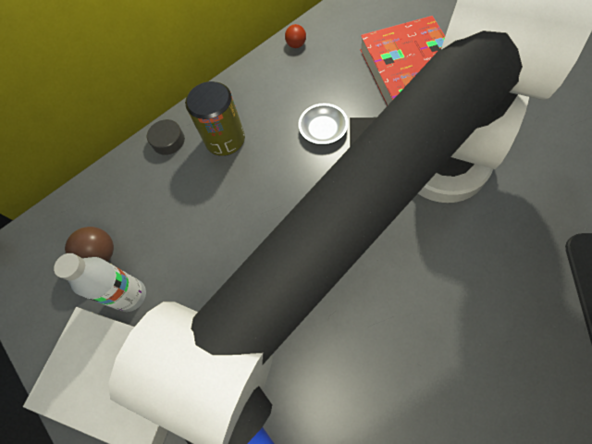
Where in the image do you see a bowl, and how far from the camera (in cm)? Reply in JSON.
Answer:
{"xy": [323, 123], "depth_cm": 68.9}

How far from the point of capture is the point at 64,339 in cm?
53.4

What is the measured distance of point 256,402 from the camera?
36.4 cm

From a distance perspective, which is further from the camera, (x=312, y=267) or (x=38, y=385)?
(x=38, y=385)

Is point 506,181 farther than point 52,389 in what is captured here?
Yes

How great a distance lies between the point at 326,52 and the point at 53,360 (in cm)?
69.8

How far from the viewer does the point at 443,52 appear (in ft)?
1.23

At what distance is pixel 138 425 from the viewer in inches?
18.98

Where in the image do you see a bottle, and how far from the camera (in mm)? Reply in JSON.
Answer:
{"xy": [101, 282], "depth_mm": 485}

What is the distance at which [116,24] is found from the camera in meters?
0.85

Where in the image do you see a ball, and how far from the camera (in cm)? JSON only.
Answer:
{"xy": [90, 243], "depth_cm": 56.8}

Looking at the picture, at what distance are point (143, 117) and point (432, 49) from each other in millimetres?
776

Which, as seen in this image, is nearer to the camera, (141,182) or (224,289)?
(224,289)

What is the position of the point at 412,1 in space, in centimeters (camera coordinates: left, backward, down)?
(-24.2, -80.0, -45.9)

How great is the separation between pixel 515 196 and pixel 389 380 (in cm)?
34.8

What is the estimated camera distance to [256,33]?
3.788 ft

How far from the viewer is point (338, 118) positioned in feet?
2.25

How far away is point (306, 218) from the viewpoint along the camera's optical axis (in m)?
0.35

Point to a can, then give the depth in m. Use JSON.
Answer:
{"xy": [215, 117], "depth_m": 0.589}

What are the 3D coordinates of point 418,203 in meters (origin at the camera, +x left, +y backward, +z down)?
(-0.196, -0.616, -0.030)

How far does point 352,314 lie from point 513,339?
0.22 m
